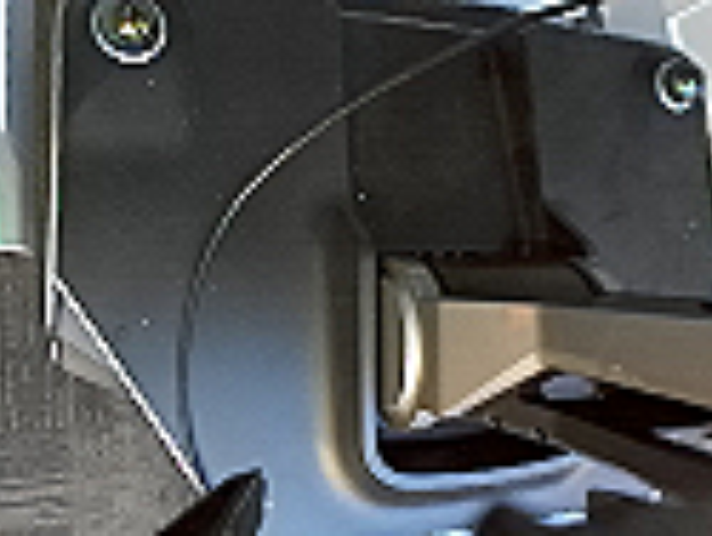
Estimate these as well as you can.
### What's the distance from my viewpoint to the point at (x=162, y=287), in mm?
369mm

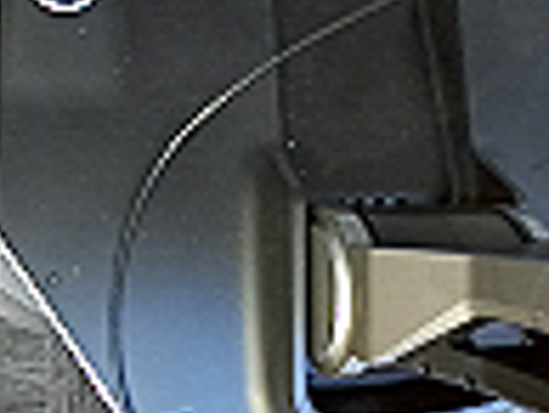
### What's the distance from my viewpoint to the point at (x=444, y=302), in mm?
267mm

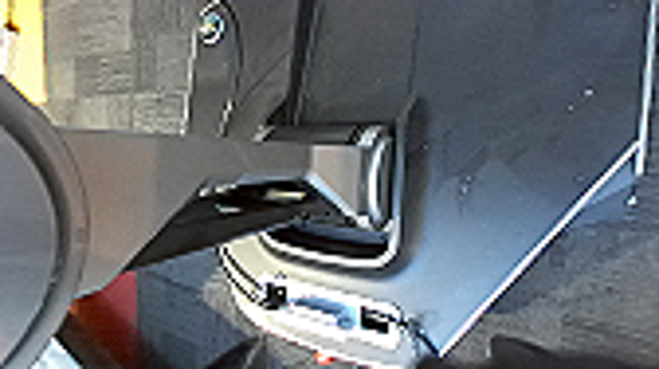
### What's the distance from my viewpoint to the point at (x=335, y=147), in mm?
328mm

